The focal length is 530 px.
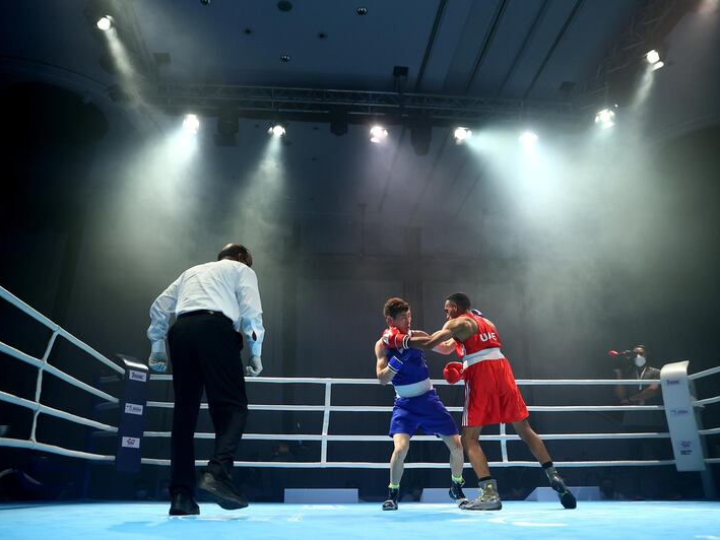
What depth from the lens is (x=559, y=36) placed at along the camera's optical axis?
5.97 m

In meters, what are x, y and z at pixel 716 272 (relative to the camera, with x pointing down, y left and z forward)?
(0.04, -5.05, 7.54)

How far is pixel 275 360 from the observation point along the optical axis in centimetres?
965

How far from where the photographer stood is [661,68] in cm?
647

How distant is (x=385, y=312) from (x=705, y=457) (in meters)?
2.63

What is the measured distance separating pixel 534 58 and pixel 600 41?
0.73 m

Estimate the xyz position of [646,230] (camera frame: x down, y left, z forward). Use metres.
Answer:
(-0.64, -4.69, 8.70)

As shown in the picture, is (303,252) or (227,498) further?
(303,252)

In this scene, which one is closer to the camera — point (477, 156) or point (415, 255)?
point (477, 156)

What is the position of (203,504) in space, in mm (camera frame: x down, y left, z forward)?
(1474, 981, 3287)

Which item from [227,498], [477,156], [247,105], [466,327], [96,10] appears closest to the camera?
[227,498]

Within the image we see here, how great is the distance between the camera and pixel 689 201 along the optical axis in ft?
26.2

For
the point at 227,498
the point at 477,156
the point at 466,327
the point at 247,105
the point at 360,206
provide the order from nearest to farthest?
the point at 227,498, the point at 466,327, the point at 247,105, the point at 477,156, the point at 360,206

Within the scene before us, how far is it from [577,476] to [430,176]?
538cm

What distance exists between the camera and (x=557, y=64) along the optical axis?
640 cm

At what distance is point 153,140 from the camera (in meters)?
7.72

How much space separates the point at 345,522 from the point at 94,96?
6.78m

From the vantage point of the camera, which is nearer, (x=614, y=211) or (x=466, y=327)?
(x=466, y=327)

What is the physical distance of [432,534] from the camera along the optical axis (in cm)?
175

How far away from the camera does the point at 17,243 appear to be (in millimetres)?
8374

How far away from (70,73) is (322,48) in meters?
3.24

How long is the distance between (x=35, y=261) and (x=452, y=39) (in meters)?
7.24

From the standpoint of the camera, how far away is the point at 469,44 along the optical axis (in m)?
6.09
